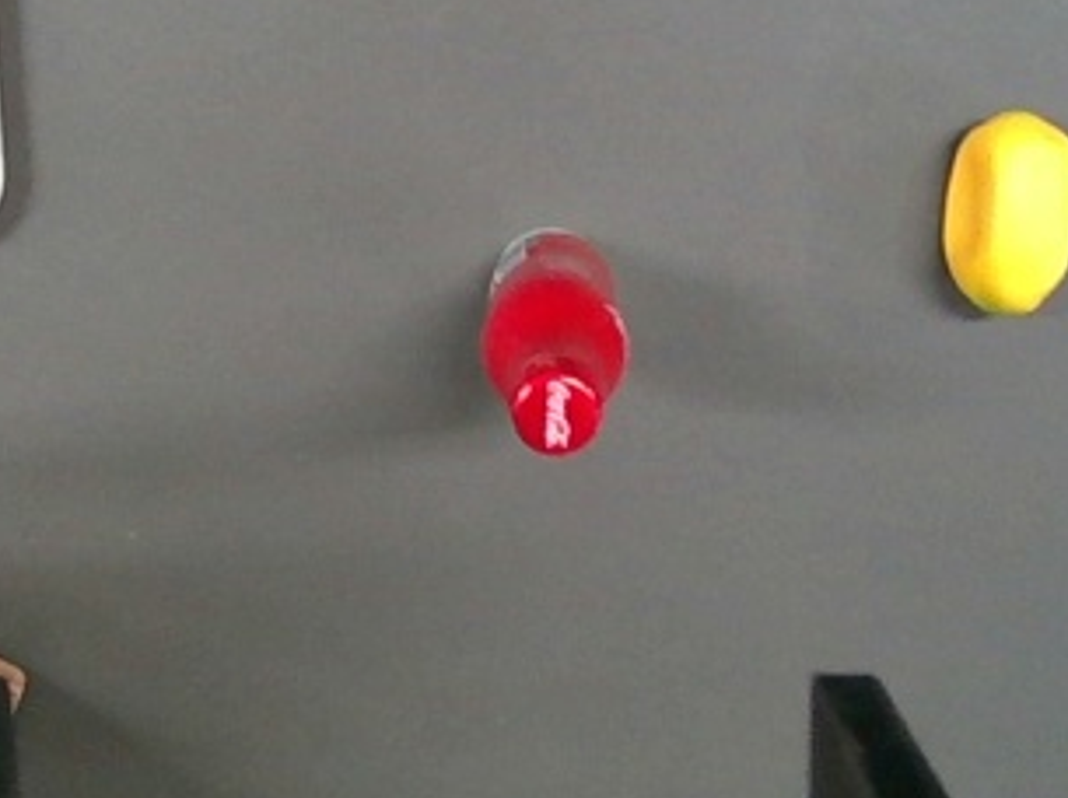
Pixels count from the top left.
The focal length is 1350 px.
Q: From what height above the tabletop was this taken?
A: Around 571mm.
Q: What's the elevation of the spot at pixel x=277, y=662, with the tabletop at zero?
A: Around 0mm.
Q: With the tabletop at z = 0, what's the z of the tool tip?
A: Around 428mm.
